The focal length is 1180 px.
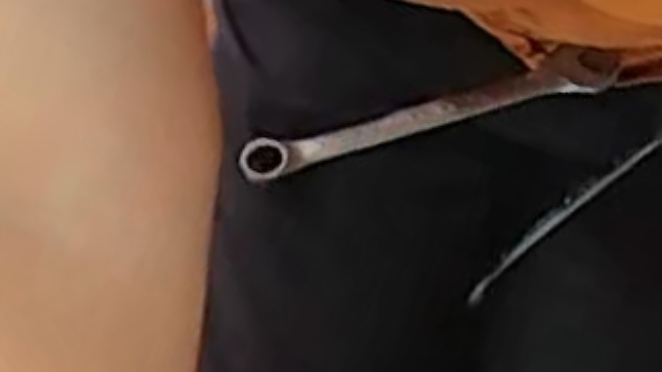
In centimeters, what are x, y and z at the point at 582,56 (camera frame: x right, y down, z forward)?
(11.6, -6.0, 53.8)

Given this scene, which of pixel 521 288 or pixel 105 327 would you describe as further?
pixel 521 288

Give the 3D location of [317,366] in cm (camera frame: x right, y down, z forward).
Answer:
(-0.6, 8.6, 56.4)

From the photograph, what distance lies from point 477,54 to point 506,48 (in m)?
0.01

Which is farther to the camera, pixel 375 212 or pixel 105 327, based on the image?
pixel 375 212

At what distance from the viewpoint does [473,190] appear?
1.890ft

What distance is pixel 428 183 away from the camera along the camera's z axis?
22.71 inches

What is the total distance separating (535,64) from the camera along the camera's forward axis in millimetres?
541

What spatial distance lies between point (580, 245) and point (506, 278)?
0.04m

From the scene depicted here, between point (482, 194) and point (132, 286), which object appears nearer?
point (132, 286)

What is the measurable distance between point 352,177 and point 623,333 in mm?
149

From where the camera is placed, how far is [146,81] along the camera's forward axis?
0.953ft

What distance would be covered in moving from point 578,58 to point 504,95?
0.125 ft

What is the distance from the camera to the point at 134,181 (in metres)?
0.29

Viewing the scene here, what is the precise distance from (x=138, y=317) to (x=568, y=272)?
300mm

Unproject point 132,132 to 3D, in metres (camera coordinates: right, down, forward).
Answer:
(-0.048, -0.013, 0.289)

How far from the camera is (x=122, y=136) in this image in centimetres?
28.7

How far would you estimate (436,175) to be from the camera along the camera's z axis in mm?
577

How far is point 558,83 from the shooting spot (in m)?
0.54

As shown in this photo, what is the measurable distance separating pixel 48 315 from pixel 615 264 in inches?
12.91

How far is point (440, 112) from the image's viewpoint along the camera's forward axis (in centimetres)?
54.2
